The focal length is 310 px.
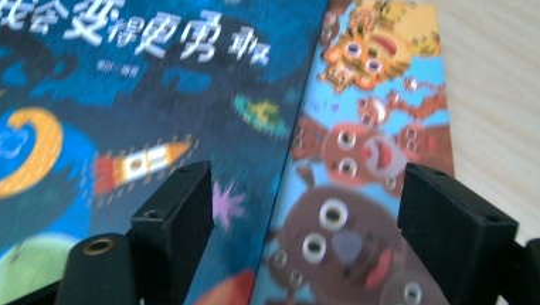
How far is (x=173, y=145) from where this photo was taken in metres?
0.139

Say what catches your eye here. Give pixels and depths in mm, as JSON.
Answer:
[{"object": "blue book", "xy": [118, 74], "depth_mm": 158}, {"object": "bear book", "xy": [372, 131], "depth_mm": 146}]

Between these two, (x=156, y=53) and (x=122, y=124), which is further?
(x=156, y=53)

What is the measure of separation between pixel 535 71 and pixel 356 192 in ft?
0.524

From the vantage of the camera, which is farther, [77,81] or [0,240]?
[77,81]

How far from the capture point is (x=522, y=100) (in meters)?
0.183

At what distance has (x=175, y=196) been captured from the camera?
74 mm

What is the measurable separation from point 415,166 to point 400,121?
6.4cm

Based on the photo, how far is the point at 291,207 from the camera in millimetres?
129

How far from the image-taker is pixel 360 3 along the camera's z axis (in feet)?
0.614

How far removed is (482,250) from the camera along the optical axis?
0.063 metres

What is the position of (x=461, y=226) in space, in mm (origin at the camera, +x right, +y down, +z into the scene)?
(43, 17, 68)

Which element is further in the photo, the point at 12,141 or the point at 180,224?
the point at 12,141

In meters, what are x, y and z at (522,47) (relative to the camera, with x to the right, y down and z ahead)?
(0.168, -0.070, 0.202)

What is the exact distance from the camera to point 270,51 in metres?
0.167

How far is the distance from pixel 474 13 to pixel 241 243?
0.754 ft

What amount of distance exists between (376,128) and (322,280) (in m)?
0.074

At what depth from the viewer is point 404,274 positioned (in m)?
0.116
